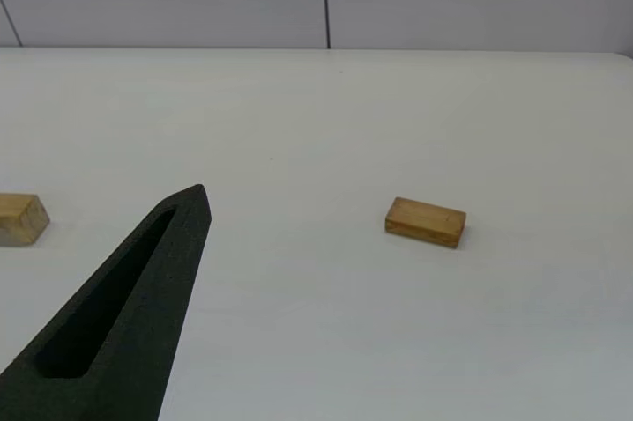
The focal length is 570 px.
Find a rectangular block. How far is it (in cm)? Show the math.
Pixel: (426, 222)
Edge pixels: (388, 213), (462, 231)
Size in the image = √((462 - 388)² + (231 - 213)²) = 76 px
Actual size ≈ 5.8 cm
Depth = focal length · actual size / size in the image = 570 · 5.8 / 76 = 43.5 cm
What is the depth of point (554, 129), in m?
0.553
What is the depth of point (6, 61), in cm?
68.6
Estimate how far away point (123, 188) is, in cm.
49.0
